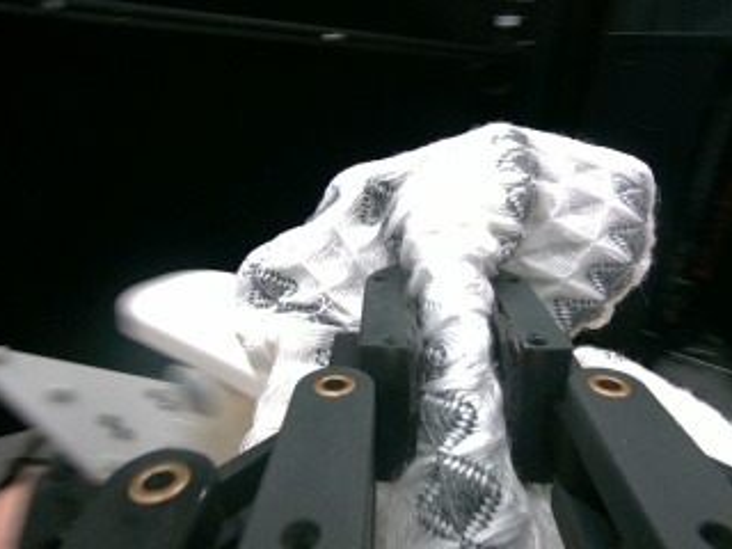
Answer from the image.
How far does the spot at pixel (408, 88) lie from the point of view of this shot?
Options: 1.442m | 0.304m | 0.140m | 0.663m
1.442m
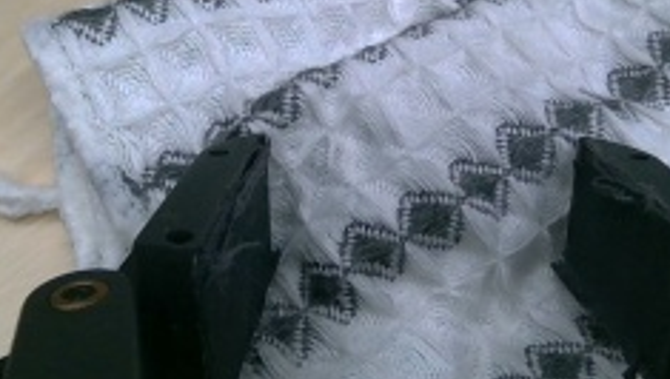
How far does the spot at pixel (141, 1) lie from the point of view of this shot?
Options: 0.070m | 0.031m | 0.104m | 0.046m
0.104m
